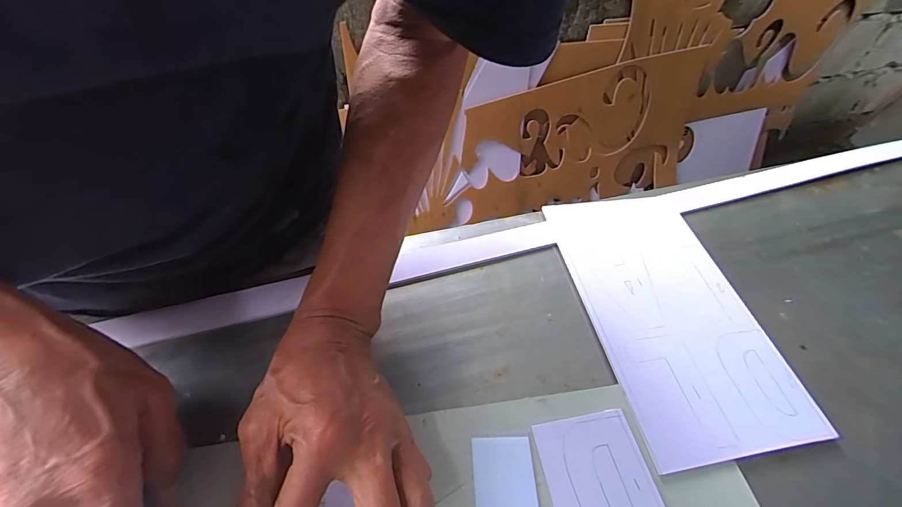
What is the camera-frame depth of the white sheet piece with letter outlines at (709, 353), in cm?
36.5
